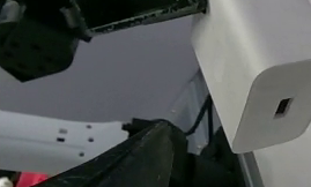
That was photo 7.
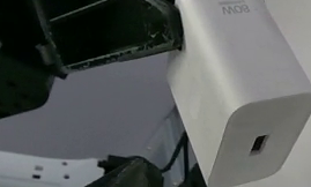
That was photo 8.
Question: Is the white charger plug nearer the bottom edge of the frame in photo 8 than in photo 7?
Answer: yes

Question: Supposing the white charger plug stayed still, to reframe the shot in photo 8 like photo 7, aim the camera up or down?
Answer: down

